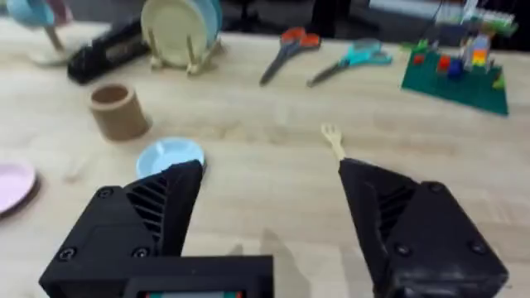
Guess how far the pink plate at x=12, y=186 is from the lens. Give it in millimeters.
It's about 341 mm away.

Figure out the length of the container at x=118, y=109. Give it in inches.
Probably 3.1 in.

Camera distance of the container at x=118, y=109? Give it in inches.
That's 14.5 in.

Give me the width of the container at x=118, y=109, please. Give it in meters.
Somewhere near 0.054 m.

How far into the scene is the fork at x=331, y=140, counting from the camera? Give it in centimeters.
Close to 41.1 cm.

